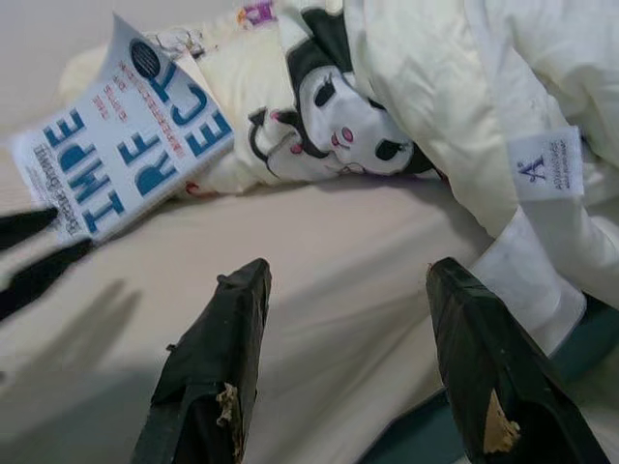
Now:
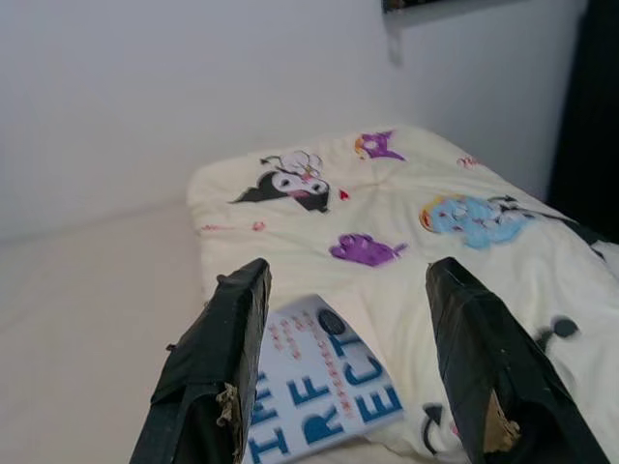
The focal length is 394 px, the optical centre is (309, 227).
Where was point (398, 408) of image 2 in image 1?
[228, 131]
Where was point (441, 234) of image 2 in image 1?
hidden
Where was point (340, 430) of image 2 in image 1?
[174, 171]
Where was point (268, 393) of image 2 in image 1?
[99, 163]
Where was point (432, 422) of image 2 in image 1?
[259, 128]
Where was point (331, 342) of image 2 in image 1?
[154, 89]
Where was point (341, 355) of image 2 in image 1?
[166, 99]
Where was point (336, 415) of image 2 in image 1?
[167, 159]
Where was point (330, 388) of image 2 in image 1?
[159, 136]
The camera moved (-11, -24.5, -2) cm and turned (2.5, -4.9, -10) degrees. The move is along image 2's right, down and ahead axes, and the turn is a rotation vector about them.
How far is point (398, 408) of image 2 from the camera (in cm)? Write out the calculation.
Match in image 1: (228, 131)
Lens distortion: small
Without the rotation = (228, 131) rotated by (-2.5, 4.9, 10) degrees = (279, 141)
Disparity in y = 141 - 408 = -267 px
Pixels from centre = 141 - 227 = -86 px
Depth = (focal length * move down - pixels from centre * move ahead) / disparity = (394 * (-24.5) - (-86) * (-2)) / (-267) = (-9653 - 172) / (-267) = -9825 / (-267) = 36.8 cm
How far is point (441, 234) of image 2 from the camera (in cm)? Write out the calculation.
Match in image 1: hidden, so can't triangulate
Depth by eye ≈ 61.8 cm
